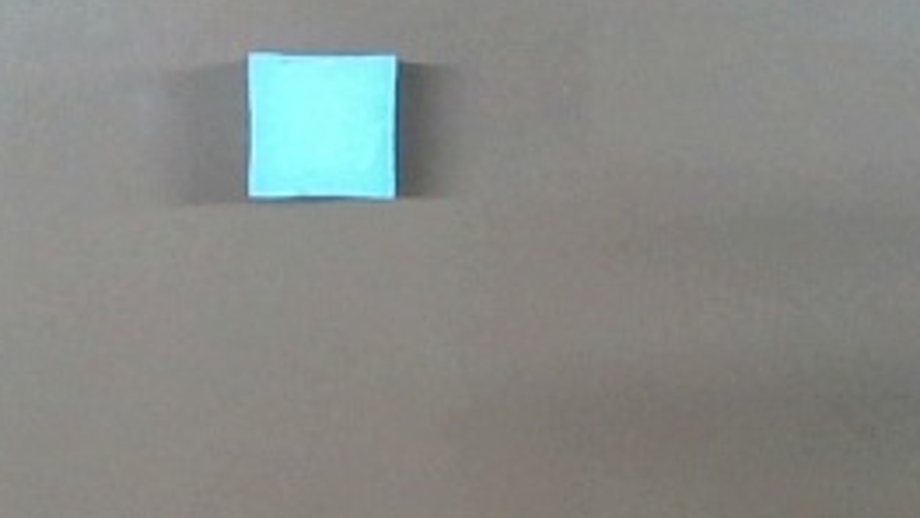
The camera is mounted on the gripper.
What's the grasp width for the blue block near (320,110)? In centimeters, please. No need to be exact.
6 centimeters
